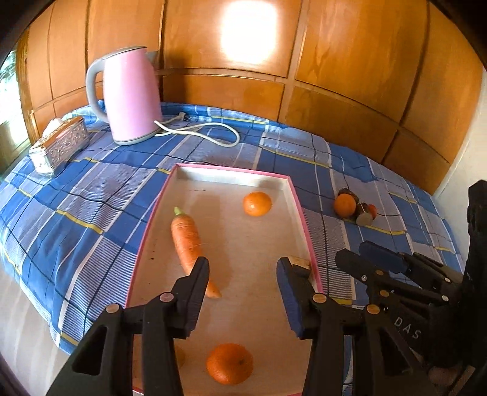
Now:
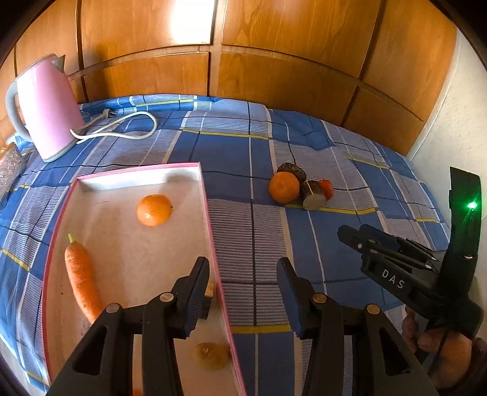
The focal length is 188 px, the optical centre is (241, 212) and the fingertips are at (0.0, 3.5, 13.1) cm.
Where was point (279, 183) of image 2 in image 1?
[342, 201]
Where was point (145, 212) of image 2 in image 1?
[251, 204]
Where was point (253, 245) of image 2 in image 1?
[325, 242]
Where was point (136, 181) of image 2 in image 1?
[233, 179]
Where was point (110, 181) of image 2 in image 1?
[210, 174]
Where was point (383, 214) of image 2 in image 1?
[410, 237]
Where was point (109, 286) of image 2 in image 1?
[212, 257]
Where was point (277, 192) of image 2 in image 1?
[340, 208]
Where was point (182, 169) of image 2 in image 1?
[275, 178]
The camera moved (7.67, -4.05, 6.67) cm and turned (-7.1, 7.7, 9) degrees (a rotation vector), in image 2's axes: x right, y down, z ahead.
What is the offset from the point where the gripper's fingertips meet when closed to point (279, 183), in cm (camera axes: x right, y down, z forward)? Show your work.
In image 1: (342, 201)
Lens distortion: too large to triangulate
Depth ≈ 22.9 cm
Right of the camera = (x - centre x) · depth / focal length = (279 - 241) · 22.9 / 188 = 4.6 cm
Down from the camera = (y - centre y) · depth / focal length = (183 - 212) · 22.9 / 188 = -3.5 cm
From the fingertips = (right, down, depth) - fingertips = (4.6, -3.5, 22.9) - (0.0, 3.5, 13.1) = (4.6, -7.0, 9.8) cm
Between the fingers? no
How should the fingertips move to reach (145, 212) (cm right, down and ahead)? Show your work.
In image 1: (251, 204)
Lens distortion: too large to triangulate
Depth ≈ 17.3 cm
Right of the camera ≈ -9.8 cm
Down from the camera ≈ 0.0 cm
From the fingertips = (right, down, depth) - fingertips = (-9.8, 0.0, 17.3) - (0.0, 3.5, 13.1) = (-9.8, -3.5, 4.2) cm
Between the fingers? no
